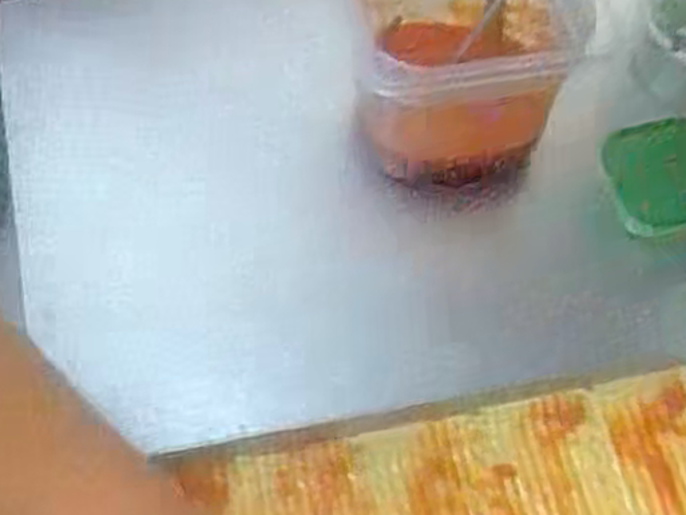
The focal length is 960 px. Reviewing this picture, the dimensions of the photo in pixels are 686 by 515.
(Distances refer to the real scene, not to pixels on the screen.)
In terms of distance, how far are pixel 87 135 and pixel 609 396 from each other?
45.4cm

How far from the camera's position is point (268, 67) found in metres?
0.751

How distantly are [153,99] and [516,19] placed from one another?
0.956ft

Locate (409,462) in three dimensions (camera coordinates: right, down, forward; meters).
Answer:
(0.042, 0.128, 0.600)

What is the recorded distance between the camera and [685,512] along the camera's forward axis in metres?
0.597

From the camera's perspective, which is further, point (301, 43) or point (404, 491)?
point (301, 43)

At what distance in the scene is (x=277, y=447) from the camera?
23.48 inches

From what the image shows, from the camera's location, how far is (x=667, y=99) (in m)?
0.712

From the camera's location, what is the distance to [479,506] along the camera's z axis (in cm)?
59.3

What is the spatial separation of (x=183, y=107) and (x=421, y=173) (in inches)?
8.30

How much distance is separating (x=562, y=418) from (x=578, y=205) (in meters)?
0.172

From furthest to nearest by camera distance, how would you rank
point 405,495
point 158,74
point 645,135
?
point 158,74, point 645,135, point 405,495

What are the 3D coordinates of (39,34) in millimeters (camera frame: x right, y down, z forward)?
(-237, -174, 749)

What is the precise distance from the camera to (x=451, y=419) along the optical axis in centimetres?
60.9

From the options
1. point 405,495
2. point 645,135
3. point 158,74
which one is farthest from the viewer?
point 158,74

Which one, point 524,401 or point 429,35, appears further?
point 429,35

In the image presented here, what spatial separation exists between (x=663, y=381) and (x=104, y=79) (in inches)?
18.61

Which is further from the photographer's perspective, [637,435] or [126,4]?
[126,4]

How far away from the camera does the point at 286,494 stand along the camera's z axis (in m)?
0.586

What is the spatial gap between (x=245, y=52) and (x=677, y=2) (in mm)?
344

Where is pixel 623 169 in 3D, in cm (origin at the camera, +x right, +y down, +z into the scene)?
(19.9, -6.3, 69.1)

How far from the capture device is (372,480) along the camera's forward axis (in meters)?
0.594

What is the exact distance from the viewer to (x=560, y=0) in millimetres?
689
